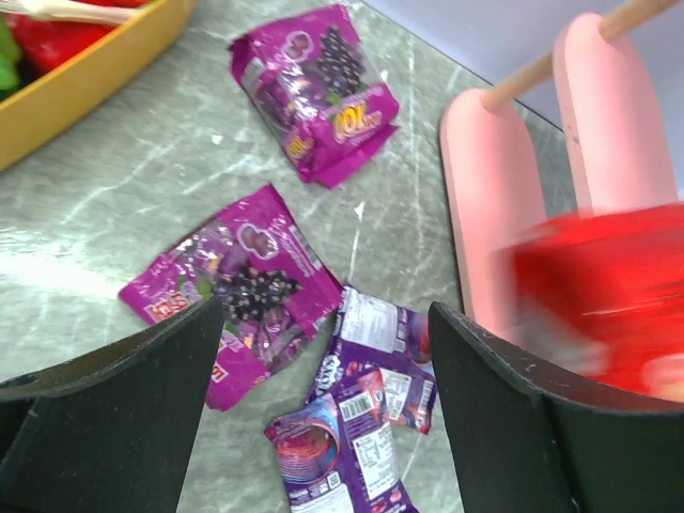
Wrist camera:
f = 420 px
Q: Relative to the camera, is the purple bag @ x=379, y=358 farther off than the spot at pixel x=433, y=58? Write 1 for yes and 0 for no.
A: 0
